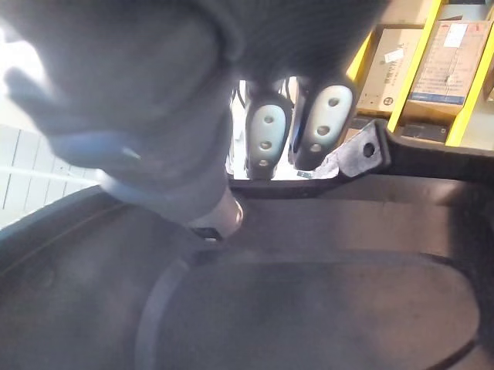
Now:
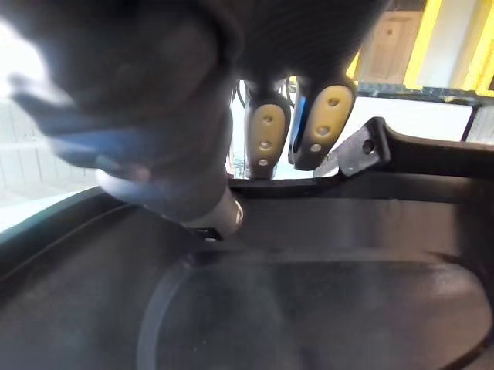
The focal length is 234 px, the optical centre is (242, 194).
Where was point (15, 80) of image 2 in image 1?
on the gripper
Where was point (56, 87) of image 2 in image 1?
on the gripper
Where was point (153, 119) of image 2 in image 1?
on the gripper
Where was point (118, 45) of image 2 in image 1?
on the gripper
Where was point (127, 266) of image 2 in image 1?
moved
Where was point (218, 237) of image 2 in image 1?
on the gripper
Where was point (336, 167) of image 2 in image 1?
moved
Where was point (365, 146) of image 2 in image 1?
on the gripper
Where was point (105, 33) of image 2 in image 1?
on the gripper
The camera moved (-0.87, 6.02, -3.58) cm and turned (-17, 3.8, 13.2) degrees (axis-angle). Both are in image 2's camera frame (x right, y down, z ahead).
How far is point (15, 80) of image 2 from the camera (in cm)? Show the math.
Same point in image 1: it moves with the camera, so can't triangulate
Estimated depth ~ 3.7 cm
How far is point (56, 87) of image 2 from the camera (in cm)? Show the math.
Same point in image 1: it moves with the camera, so can't triangulate
Estimated depth ~ 3.7 cm
